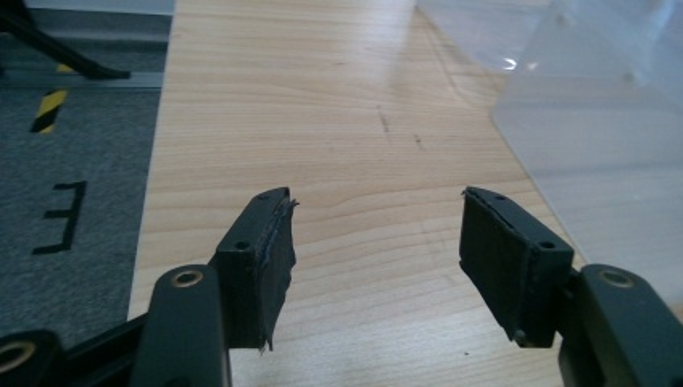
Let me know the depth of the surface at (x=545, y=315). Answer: approx. 75 mm
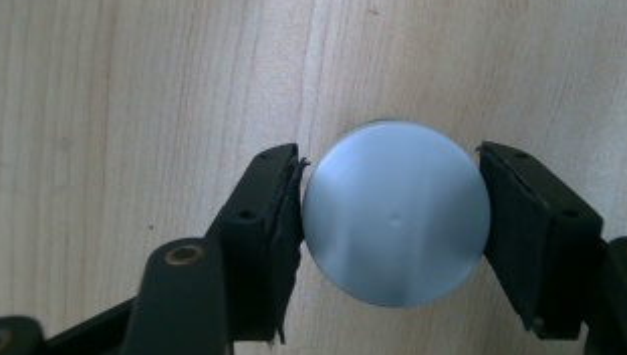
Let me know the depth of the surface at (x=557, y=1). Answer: approx. 129 mm
